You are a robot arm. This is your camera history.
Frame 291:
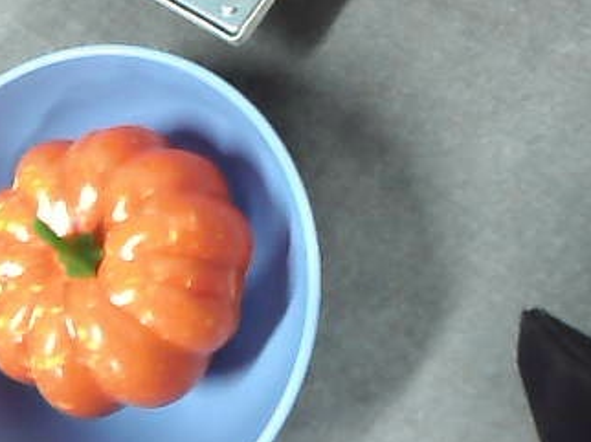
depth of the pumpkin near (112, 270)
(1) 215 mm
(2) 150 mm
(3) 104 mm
(1)
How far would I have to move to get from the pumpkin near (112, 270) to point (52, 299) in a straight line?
20 mm.
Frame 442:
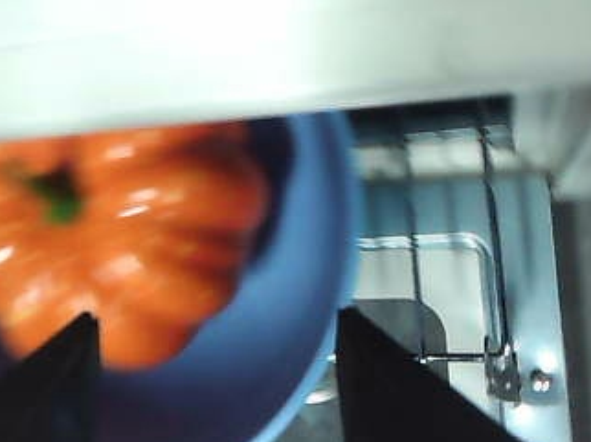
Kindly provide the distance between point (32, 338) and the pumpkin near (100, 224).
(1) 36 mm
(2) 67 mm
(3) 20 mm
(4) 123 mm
(1)
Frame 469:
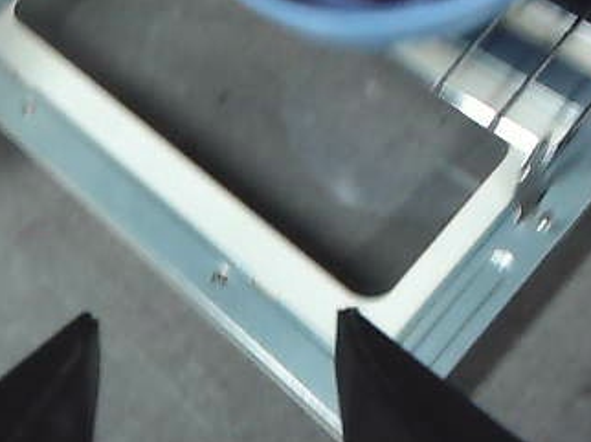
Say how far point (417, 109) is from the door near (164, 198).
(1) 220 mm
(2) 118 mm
(2)
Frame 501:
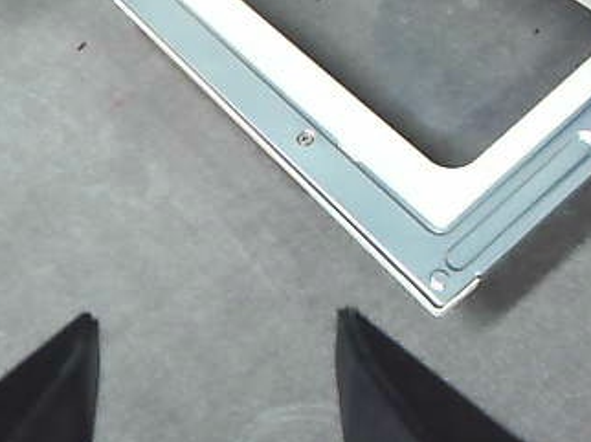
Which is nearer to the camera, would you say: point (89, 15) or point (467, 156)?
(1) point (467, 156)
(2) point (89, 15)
(1)
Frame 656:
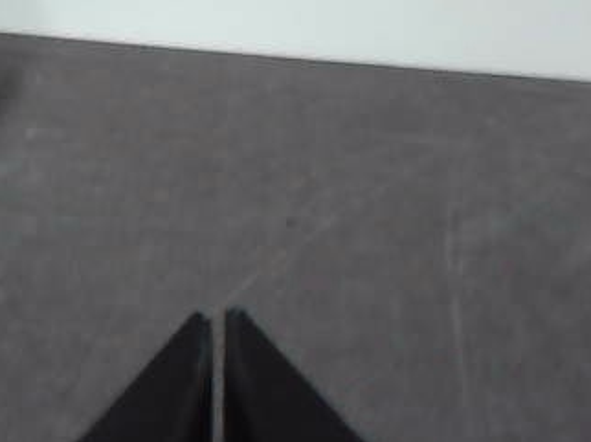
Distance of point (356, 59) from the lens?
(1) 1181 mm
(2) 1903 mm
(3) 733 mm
(3)
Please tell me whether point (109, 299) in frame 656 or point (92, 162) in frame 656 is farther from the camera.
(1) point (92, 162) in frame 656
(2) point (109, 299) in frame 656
(1)
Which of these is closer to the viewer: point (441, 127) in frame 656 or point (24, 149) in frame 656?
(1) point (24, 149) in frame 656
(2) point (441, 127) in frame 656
(1)
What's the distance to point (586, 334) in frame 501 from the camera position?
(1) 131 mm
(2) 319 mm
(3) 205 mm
(2)
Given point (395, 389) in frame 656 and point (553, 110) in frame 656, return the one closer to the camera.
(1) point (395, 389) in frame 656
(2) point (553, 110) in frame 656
(1)
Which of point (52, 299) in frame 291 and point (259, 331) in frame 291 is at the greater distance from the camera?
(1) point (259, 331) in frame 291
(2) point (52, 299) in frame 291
(1)
